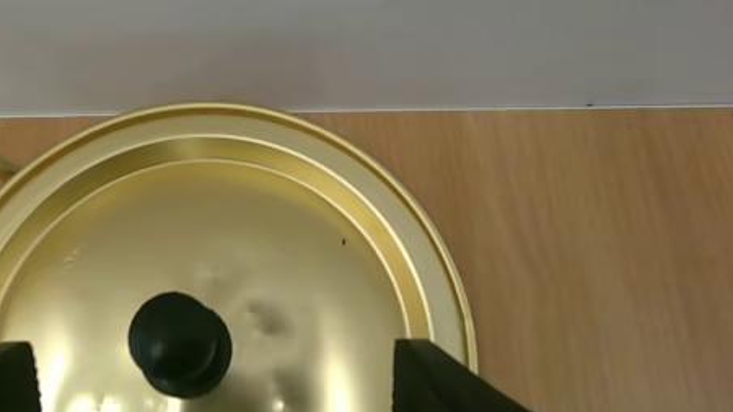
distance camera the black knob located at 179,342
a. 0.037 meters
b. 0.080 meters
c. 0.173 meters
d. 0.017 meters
c. 0.173 meters
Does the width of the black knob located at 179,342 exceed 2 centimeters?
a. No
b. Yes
b. Yes
